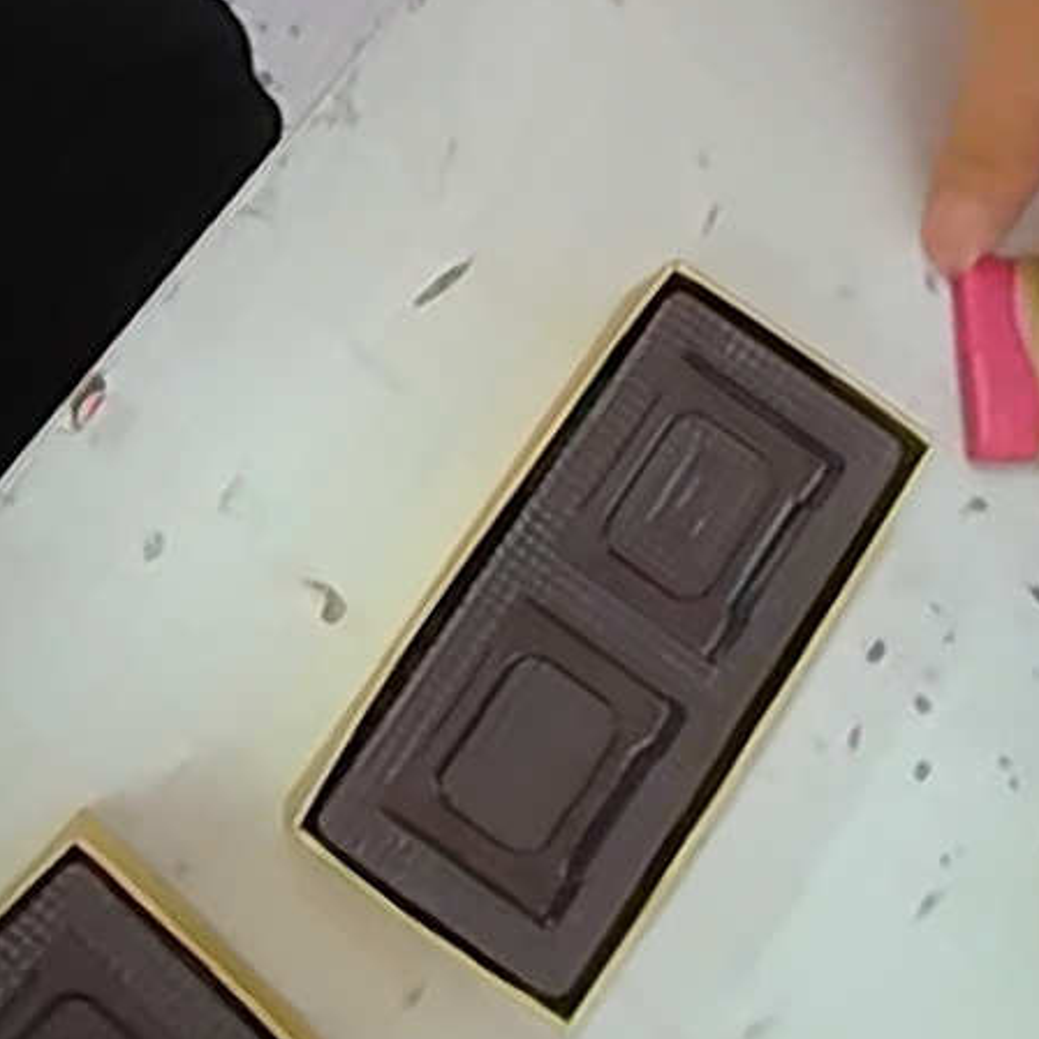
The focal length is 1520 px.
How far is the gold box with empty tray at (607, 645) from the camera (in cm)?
26.2
